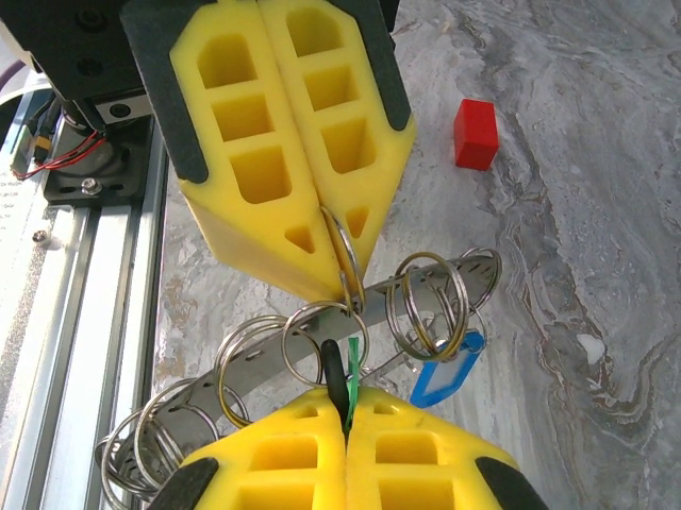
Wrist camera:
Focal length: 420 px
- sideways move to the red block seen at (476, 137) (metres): 0.114 right
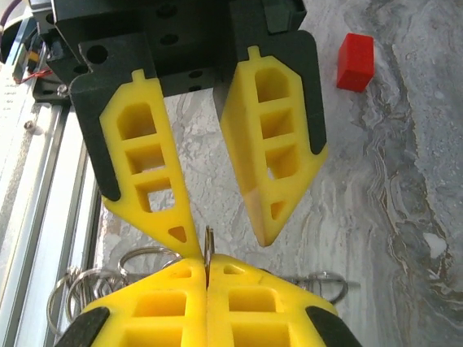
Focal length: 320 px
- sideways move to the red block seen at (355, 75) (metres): 0.161 right
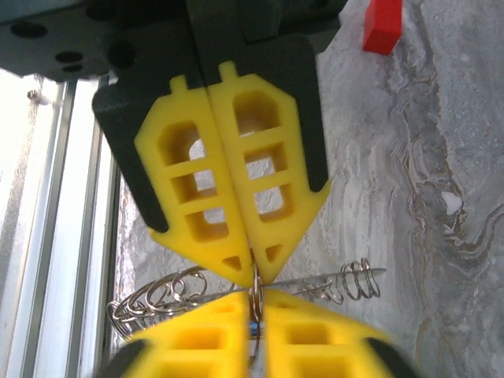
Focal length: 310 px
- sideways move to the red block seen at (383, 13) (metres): 0.134 right
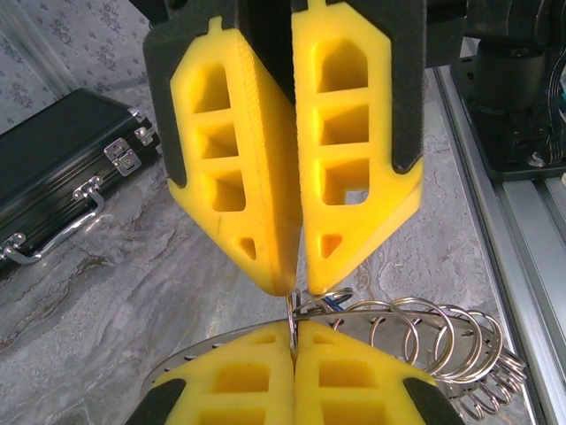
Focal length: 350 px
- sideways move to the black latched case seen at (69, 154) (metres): 0.239 left
